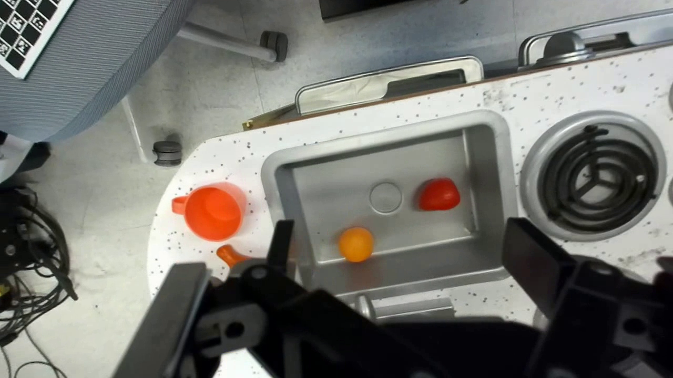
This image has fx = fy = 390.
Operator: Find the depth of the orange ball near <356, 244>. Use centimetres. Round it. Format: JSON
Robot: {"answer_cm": 44}
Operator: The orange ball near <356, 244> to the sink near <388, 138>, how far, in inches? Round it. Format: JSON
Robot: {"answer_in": 5}
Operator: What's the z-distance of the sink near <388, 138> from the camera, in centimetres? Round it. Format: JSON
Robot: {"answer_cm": 36}
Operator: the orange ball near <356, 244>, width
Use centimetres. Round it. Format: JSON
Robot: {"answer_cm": 4}
